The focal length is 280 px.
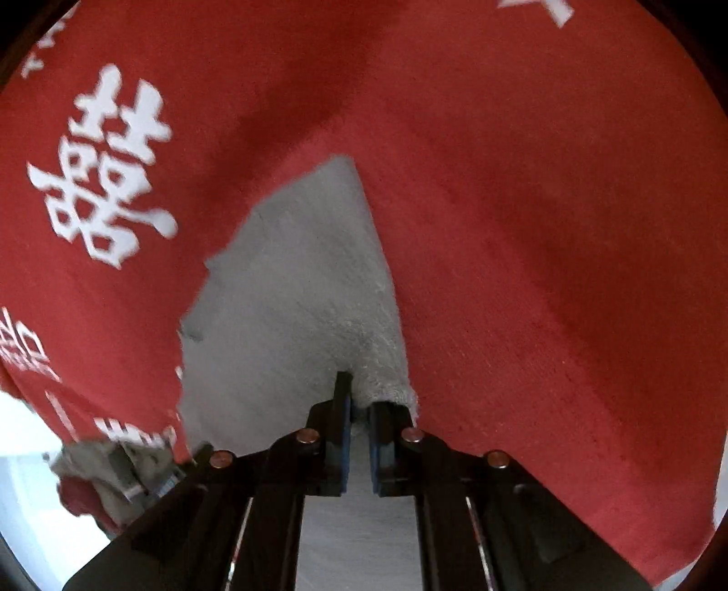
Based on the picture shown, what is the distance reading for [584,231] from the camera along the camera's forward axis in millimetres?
91

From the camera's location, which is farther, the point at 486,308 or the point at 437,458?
the point at 486,308

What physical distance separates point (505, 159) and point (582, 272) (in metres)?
0.066

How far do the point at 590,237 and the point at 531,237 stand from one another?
0.101 feet

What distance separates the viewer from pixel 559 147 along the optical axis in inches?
3.51

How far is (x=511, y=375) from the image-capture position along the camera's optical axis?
0.109 m

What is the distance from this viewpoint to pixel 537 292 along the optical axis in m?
0.106

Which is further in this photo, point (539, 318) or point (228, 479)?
point (539, 318)

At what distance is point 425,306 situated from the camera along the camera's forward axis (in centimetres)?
13.6

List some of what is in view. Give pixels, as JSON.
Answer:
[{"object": "sweater", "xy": [296, 282]}, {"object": "crumpled rag", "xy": [91, 464]}]

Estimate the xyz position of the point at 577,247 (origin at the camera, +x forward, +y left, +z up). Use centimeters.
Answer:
(9.4, -9.9, 2.9)

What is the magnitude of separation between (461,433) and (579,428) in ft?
0.195

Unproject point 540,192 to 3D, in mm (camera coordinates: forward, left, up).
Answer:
(102, -86, 56)

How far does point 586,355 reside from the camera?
92mm

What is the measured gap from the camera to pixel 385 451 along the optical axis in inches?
2.99

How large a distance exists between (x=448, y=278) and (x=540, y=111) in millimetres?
105

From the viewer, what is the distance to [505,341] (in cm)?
11.2
